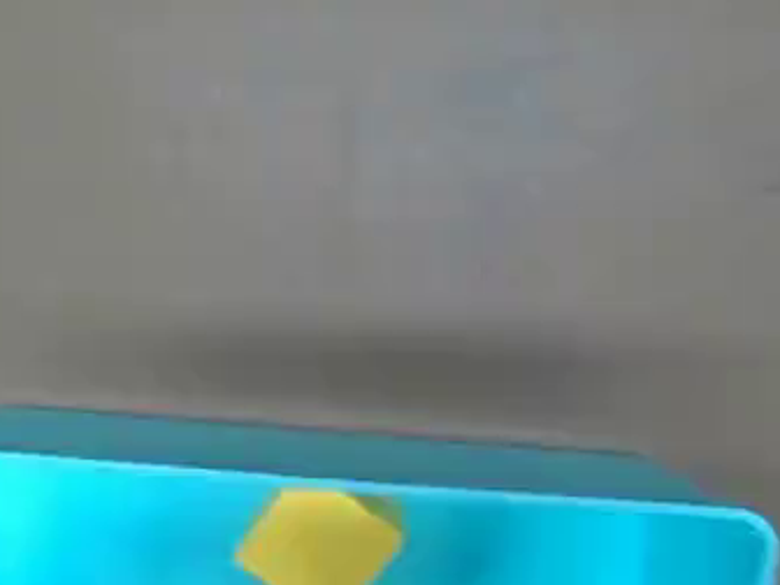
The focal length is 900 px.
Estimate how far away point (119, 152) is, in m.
0.37
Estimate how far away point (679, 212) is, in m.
0.37
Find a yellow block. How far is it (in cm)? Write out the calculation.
Position in the image: (316, 546)
Edges: (272, 501), (374, 577)
Size in pixels = sqrt((374 - 272)^2 + (577 - 501)^2) = 127 px
Real size ≈ 4.9 cm
Distance = focal length * real size / size in pixels = 900 * 4.9 / 127 = 34.7 cm
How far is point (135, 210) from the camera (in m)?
0.37
